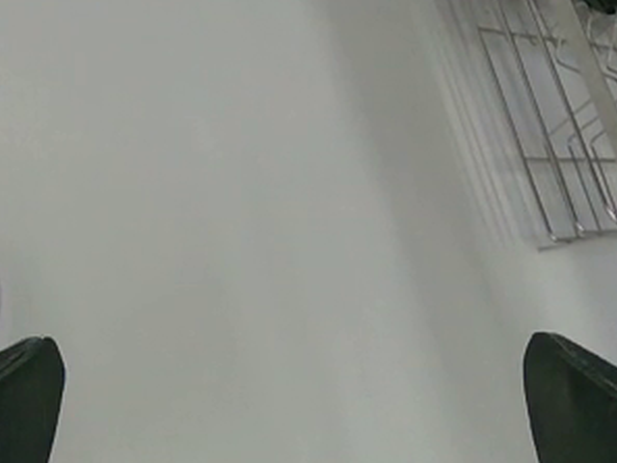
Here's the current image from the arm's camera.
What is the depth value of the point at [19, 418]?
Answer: ~12.6 centimetres
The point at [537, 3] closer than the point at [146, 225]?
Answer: no
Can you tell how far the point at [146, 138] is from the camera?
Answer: ~44.4 centimetres
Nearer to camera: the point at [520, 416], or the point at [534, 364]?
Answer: the point at [534, 364]
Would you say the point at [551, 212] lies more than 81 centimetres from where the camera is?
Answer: no
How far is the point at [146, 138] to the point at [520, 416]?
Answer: ~29.0 centimetres
